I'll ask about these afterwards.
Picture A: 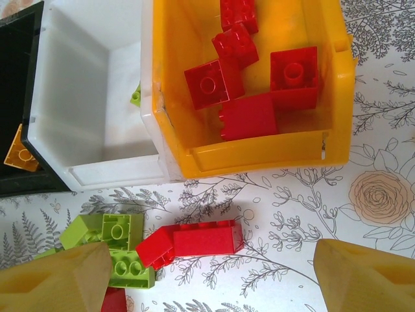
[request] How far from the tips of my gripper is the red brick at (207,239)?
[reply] 9.8 cm
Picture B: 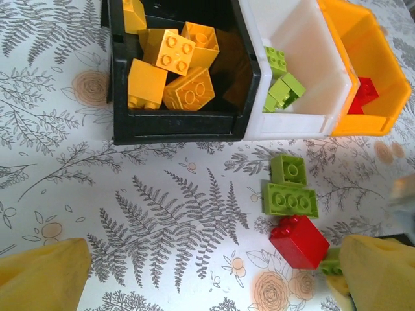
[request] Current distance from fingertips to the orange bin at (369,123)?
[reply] 32.4 cm
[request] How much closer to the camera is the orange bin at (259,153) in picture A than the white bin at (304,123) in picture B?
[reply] 9.9 cm
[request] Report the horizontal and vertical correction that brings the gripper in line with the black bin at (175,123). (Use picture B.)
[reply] 3.1 cm left / 0.5 cm up
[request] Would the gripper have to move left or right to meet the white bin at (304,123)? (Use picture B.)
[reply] right
